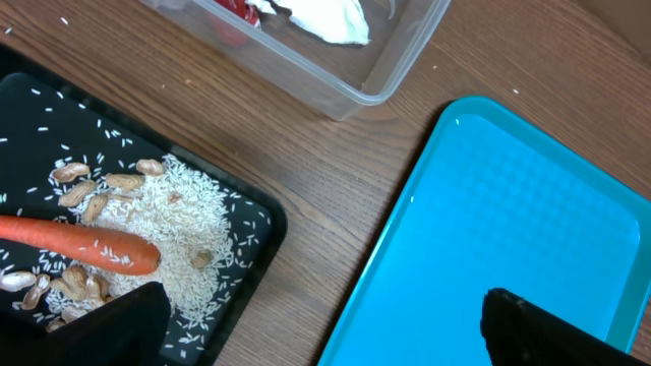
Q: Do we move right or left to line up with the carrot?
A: left
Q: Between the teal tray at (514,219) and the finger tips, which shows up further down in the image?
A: the finger tips
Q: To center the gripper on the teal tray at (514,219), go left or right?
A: right
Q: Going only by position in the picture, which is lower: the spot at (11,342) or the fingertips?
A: the spot at (11,342)
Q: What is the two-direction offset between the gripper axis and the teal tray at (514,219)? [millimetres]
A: right: 200 / down: 116
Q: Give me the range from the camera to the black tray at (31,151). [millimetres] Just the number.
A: 266
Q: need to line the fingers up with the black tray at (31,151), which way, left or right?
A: left
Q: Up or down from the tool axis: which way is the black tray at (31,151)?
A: down
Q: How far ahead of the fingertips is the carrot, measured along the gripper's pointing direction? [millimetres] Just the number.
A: 132
